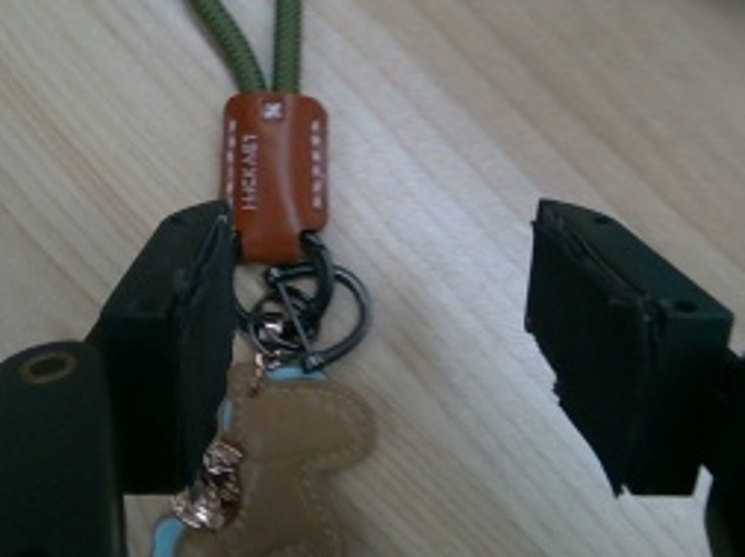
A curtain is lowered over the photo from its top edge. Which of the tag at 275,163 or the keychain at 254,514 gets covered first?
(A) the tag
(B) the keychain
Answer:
(A) the tag
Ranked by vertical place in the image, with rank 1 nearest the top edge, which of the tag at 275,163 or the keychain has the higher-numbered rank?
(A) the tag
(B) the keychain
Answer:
(B) the keychain
